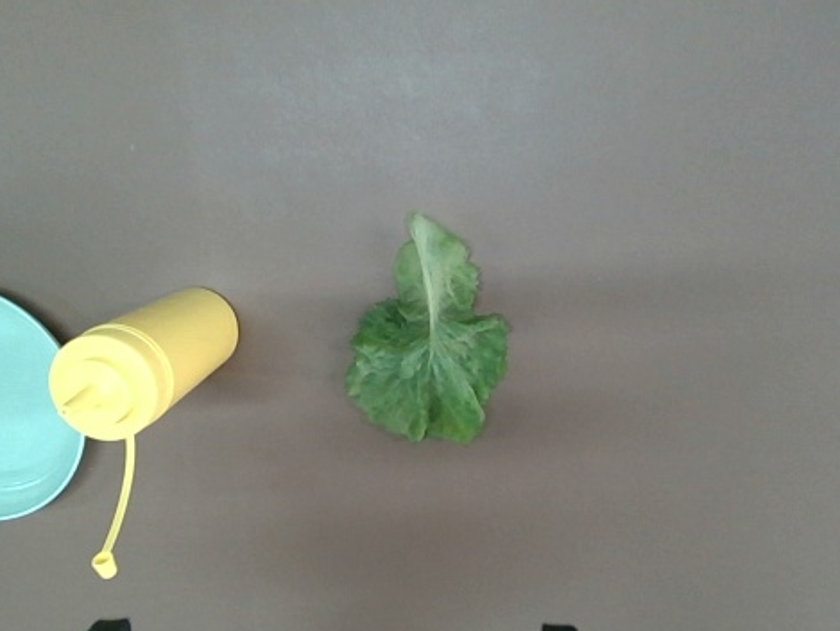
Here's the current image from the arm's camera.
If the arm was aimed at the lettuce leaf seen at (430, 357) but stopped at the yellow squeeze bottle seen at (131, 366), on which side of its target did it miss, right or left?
Left.
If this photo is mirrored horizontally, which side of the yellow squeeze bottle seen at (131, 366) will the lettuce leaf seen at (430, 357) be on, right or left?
Left.
